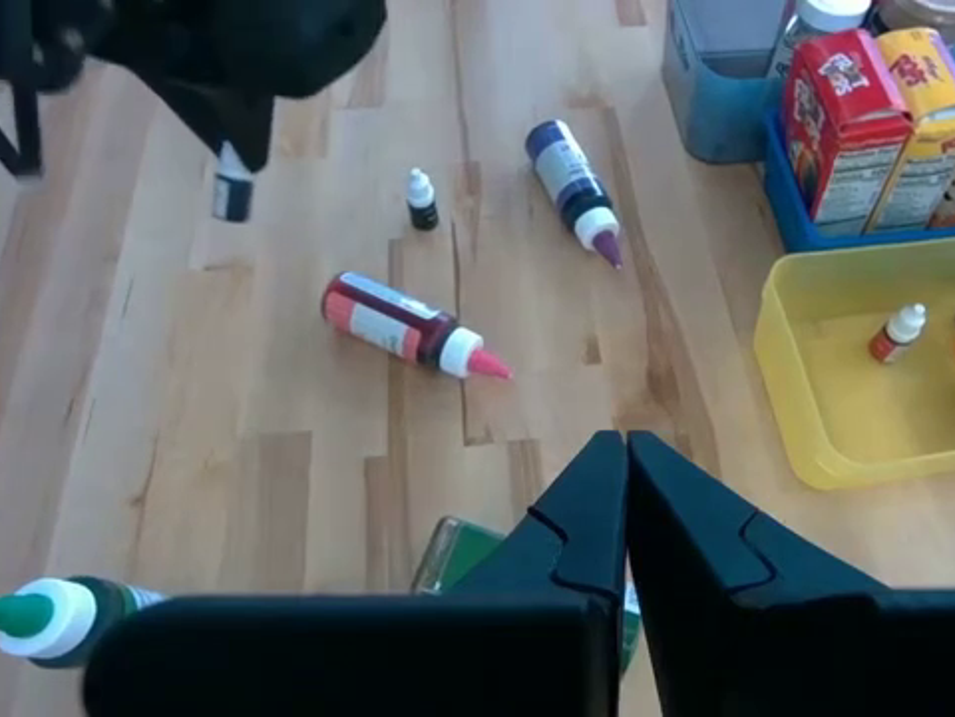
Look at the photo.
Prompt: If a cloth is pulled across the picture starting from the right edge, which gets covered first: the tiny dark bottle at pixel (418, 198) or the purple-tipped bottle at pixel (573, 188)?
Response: the purple-tipped bottle

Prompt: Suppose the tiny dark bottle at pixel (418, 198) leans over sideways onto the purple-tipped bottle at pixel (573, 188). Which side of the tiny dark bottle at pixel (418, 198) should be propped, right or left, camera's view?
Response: right

